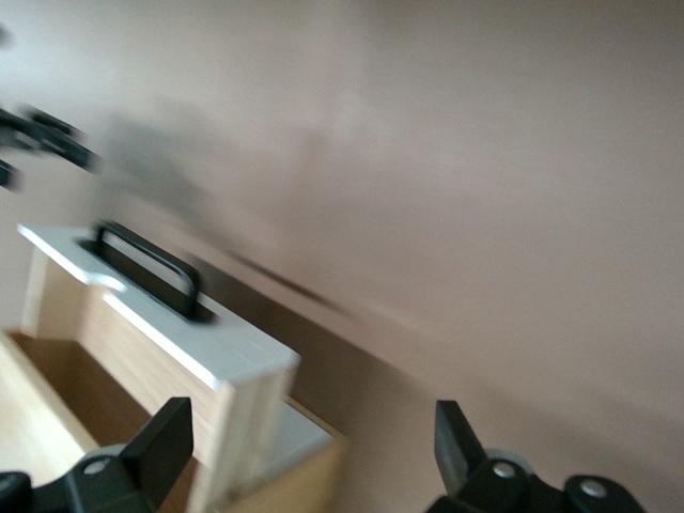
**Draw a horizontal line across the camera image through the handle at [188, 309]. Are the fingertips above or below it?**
Below

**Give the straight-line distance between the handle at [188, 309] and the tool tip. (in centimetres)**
Roughly 20.9 centimeters

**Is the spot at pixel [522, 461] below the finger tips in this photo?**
Yes

